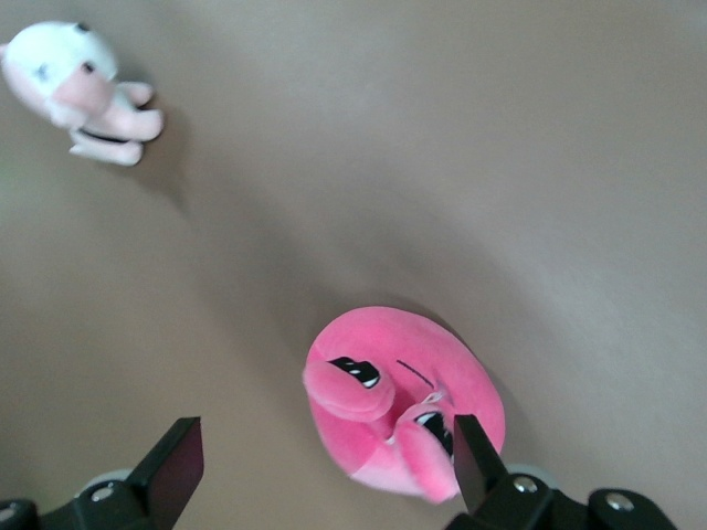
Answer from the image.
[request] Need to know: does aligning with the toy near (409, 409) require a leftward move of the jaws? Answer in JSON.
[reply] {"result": false}
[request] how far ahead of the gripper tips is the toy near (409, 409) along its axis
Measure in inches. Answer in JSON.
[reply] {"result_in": 4.6}
